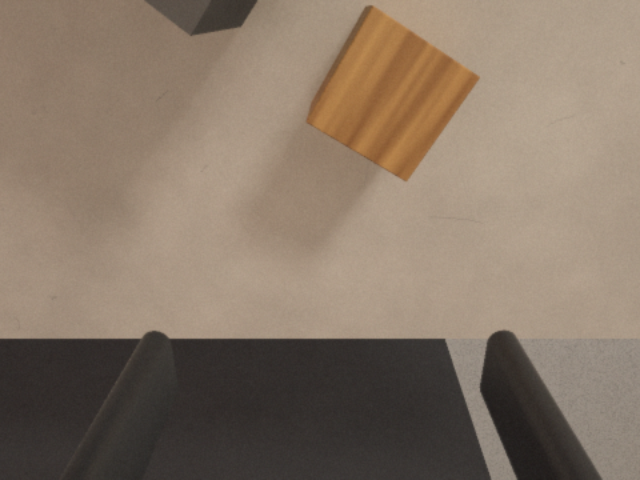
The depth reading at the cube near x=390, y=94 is 4.9in.
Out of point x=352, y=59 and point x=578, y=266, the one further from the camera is point x=578, y=266.
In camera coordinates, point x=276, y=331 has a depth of 7.9in.
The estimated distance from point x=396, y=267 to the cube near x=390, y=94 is 3.1in.
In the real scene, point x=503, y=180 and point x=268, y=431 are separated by 15.6in, point to point.
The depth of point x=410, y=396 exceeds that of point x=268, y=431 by 3.2in.
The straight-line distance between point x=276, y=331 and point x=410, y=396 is 16.2in.
